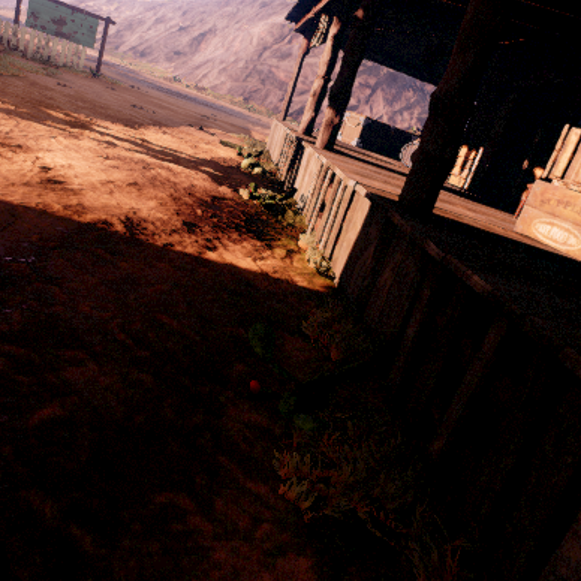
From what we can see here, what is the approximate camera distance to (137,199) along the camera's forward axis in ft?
17.0

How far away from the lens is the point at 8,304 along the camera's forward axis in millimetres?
2665

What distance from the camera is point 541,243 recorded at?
4.58 meters

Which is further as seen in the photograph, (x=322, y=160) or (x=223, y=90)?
(x=223, y=90)

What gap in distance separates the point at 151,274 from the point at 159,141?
6560 mm

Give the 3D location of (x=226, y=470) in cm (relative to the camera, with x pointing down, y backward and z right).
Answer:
(72, -205, -25)

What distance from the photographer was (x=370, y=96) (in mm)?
41845

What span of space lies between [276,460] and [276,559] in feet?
1.43

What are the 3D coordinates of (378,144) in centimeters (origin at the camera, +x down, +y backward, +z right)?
(-414, -1303, 247)

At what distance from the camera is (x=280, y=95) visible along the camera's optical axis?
4209 cm

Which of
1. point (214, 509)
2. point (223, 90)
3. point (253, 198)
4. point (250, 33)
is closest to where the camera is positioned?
point (214, 509)

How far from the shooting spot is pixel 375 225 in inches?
154

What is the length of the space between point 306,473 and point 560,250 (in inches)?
144

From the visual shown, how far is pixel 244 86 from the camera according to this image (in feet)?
142

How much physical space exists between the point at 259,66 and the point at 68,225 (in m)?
45.0

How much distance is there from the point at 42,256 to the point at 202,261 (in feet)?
3.99

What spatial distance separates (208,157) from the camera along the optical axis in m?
9.26

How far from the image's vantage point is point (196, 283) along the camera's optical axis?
143 inches

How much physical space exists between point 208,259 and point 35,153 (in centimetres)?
294

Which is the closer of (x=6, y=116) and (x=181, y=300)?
(x=181, y=300)

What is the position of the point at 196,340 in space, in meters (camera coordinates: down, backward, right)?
(0.28, -2.88, -0.54)

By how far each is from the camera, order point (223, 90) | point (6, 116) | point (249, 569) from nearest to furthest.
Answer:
point (249, 569) < point (6, 116) < point (223, 90)
